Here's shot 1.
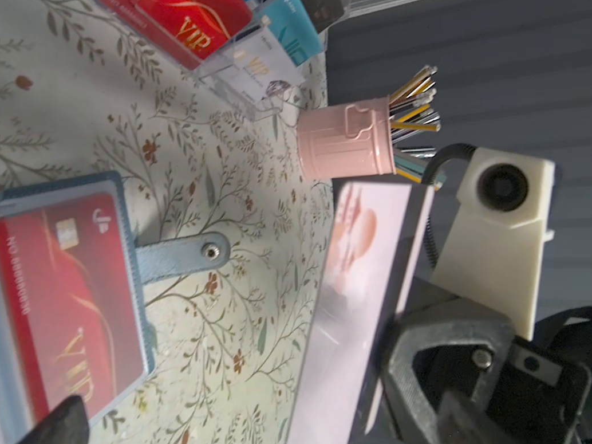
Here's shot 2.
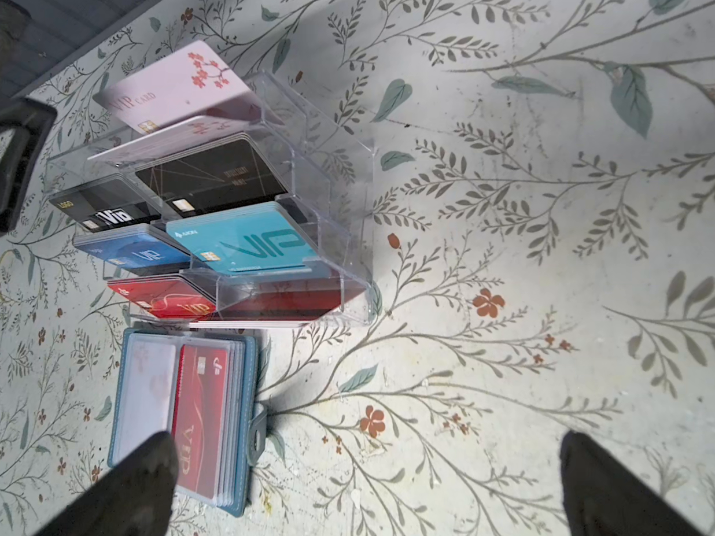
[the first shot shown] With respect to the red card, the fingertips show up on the right side of the frame.
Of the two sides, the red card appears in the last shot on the left.
